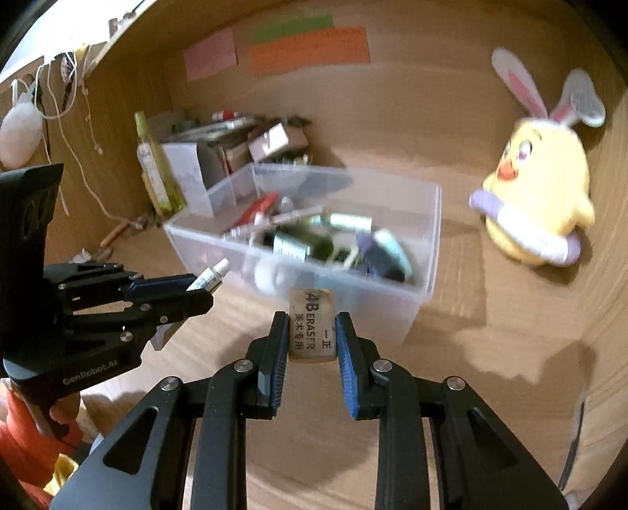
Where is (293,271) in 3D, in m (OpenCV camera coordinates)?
(-0.011, 0.007, 0.172)

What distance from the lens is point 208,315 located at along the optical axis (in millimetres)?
231

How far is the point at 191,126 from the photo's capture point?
1.407 feet

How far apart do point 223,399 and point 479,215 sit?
39.0 cm

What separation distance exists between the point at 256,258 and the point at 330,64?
32.2 cm

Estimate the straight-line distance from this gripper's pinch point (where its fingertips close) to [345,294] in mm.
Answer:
43

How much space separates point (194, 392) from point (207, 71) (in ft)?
1.781

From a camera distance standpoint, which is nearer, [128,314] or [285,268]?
[128,314]

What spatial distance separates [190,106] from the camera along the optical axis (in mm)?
421

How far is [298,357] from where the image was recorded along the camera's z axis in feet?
0.359

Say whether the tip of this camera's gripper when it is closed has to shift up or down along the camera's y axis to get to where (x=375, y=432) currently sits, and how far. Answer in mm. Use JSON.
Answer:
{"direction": "down", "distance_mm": 83}

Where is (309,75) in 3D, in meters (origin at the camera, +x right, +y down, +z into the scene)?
(-0.001, -0.295, 0.305)

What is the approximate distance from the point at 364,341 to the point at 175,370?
0.606 ft

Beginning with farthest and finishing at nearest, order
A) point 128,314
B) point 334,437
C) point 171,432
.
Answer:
point 334,437 → point 128,314 → point 171,432

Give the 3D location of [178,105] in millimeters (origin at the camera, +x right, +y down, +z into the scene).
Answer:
(-311, -369, 428)

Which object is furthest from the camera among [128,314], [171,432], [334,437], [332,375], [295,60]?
[295,60]

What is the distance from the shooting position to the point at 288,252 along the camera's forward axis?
0.235 metres

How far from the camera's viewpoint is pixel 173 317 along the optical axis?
0.129 meters

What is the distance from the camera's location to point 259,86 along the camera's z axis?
34.6cm

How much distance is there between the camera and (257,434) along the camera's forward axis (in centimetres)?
14.1

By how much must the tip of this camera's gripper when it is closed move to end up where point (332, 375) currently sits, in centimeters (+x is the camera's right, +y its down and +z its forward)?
(1.6, 5.2, 4.3)

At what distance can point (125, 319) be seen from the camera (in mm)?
100

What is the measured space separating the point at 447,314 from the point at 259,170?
29.6cm

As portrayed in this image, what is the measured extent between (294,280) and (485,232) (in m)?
0.277

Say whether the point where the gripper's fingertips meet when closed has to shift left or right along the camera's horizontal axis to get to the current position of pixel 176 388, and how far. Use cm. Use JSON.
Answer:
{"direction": "left", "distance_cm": 4.5}

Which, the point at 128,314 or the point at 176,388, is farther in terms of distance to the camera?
the point at 128,314

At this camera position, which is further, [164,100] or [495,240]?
[164,100]
